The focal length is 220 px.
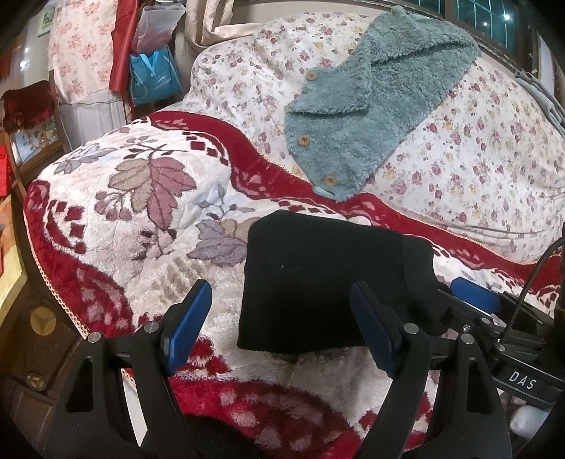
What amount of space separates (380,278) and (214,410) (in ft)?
0.678

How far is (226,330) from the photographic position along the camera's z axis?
20.7 cm

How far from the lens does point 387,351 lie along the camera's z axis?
0.213ft

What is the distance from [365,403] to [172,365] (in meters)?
0.192

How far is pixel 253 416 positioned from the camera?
0.460 ft

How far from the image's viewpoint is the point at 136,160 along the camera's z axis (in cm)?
30.9

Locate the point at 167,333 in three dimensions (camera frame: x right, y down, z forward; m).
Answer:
(-0.043, 0.039, 0.068)

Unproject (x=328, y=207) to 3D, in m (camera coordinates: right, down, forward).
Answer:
(0.096, -0.047, 0.423)

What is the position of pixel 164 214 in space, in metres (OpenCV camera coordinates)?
(-0.181, -0.025, 0.307)

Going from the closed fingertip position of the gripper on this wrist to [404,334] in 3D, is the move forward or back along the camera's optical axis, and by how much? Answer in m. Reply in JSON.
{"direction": "back", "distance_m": 0.064}

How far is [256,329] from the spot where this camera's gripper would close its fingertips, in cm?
4.8

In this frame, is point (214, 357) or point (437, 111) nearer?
point (214, 357)

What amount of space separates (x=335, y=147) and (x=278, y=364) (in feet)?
1.439

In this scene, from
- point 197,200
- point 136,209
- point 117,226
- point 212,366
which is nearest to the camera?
point 212,366

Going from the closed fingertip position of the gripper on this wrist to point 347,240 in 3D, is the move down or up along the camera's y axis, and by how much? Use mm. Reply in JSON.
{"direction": "up", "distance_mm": 25}

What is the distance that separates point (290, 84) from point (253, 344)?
607 mm

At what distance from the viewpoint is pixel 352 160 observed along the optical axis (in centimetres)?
44.1

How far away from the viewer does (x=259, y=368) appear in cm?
17.5

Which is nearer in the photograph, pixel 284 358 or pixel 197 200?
pixel 284 358

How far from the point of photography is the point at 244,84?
0.524 meters

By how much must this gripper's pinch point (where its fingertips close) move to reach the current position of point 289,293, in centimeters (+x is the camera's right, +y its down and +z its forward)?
(0.8, 1.6, 3.9)

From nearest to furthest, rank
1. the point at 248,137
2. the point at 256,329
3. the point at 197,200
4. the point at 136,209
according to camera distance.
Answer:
the point at 256,329, the point at 136,209, the point at 197,200, the point at 248,137

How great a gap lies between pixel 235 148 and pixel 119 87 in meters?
0.600

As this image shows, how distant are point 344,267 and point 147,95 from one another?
0.972 meters

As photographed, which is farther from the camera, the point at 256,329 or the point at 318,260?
the point at 318,260

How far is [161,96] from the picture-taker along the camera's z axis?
2.300ft

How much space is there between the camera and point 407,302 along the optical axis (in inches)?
7.18
